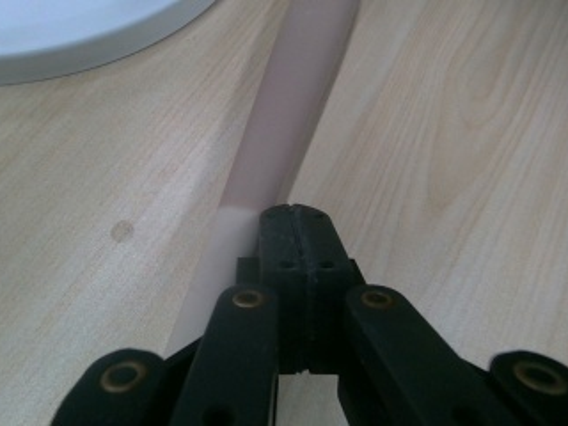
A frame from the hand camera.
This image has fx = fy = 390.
the spot at 89,158 camera depth: 4.4 inches
the spot at 174,281–the spot at 162,23 distance: 3.3 inches
distance from the spot at 89,158 to the spot at 441,229: 4.5 inches
farther of the spot at 441,229 and the spot at 165,389: the spot at 441,229
straight-line distance the spot at 32,86 to the spot at 364,187: 4.4 inches
the spot at 364,187 depth from viewpoint: 5.2 inches
